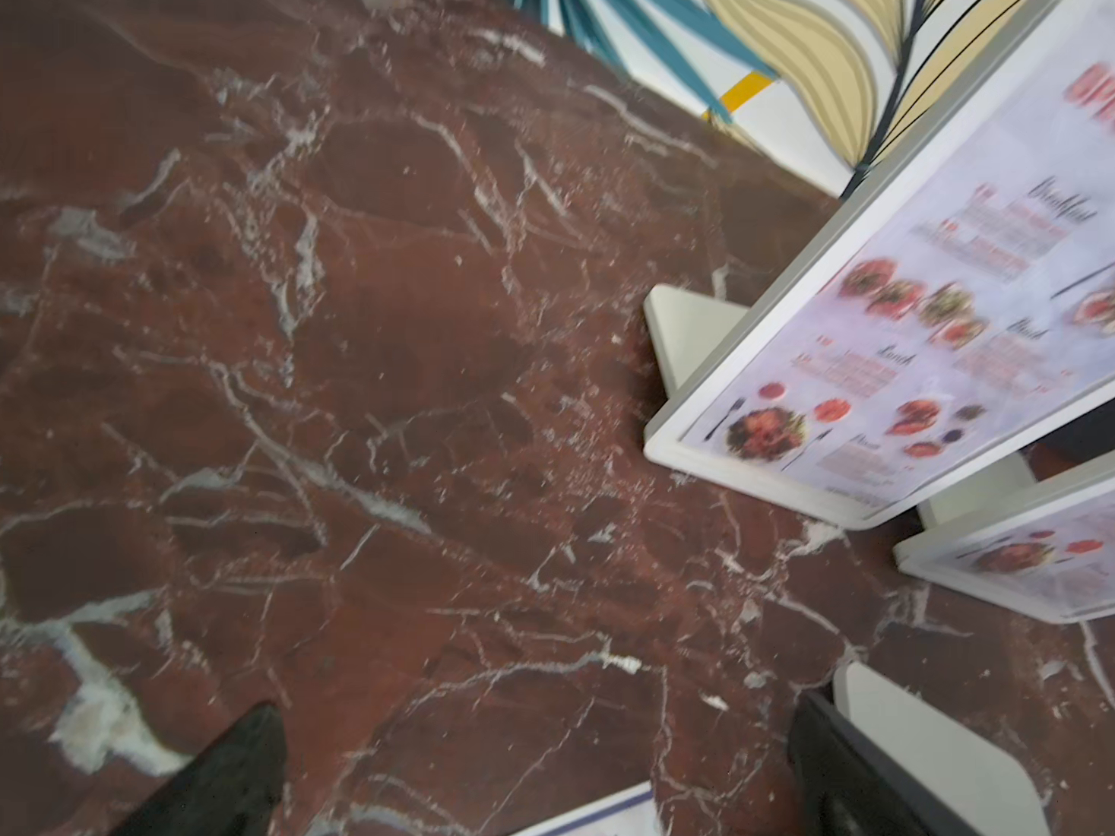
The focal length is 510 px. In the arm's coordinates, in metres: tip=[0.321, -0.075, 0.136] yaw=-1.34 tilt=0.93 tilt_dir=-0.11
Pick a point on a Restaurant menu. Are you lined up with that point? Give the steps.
Restaurant menu: pixel (1078, 242)
Where the gripper would land, going straight down: (408, 682)
Gap right in the image ≈ 0.192 m
Gap up in the image ≈ 0.135 m
Image right, in the arm's axes = (cos(yaw), sin(yaw)) = (cos(-1.34), sin(-1.34)) = (0.229, -0.973)
Image up, in the arm's axes = (-sin(yaw), cos(yaw)) = (0.973, 0.229)
Move = gap right × image right + gap up × image up = 0.192 × (0.229, -0.973) + 0.135 × (0.973, 0.229) = (0.175, -0.156) m
New position = tip + move = (0.321, -0.075) + (0.175, -0.156) = (0.496, -0.231) m
Length of the move = √(0.175² + (-0.156)²) = 0.234 m
Lined up (within 0.02 m)? 0.234 ≥ 0.02, so no
